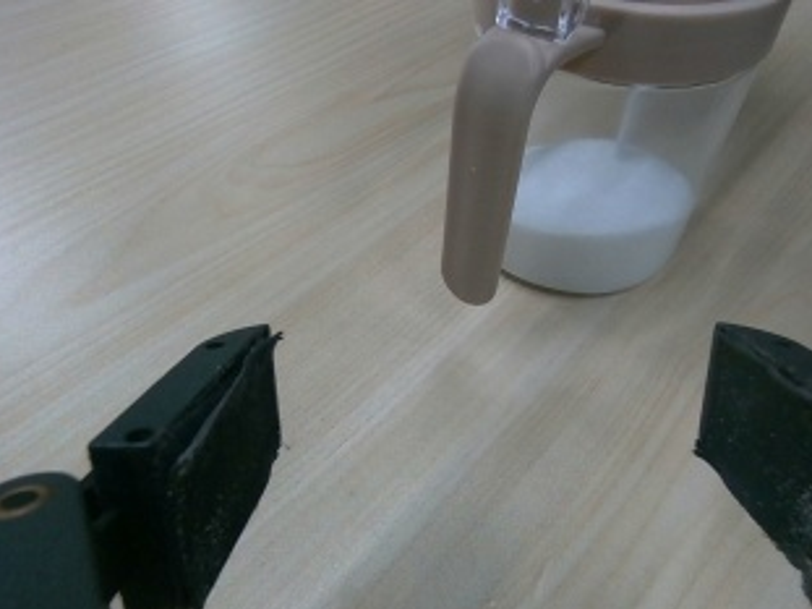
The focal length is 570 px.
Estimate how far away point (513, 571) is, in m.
0.136
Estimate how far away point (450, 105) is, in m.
0.267
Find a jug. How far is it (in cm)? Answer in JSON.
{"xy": [599, 165], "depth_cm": 15.5}
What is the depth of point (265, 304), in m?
0.186
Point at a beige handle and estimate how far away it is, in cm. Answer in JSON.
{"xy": [513, 61], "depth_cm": 11.6}
